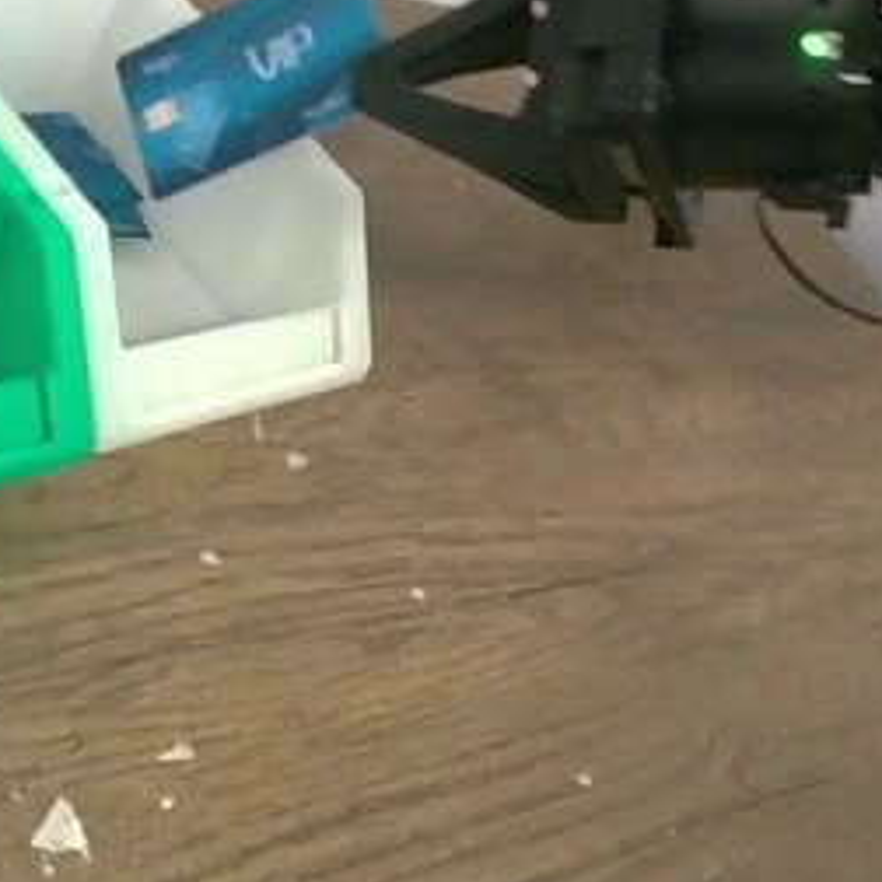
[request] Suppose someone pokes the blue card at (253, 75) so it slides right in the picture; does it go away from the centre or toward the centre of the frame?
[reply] toward the centre
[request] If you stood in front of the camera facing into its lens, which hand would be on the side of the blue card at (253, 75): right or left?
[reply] right
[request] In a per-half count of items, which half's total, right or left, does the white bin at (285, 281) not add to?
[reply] right
